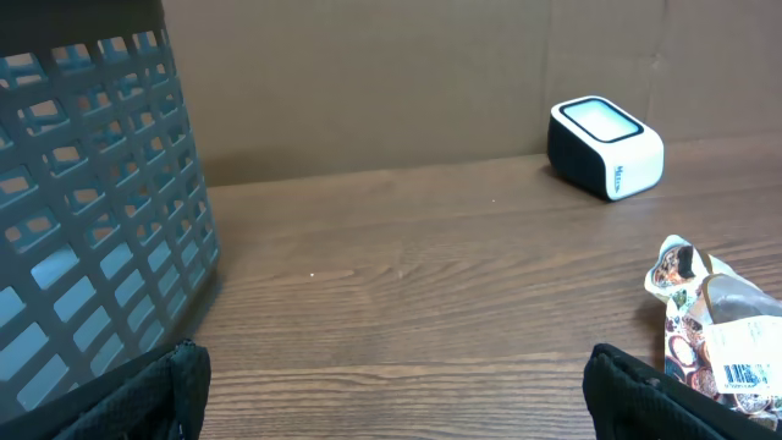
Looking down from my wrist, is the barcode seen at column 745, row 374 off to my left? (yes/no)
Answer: no
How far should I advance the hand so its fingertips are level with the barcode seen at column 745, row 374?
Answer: 0.094 metres
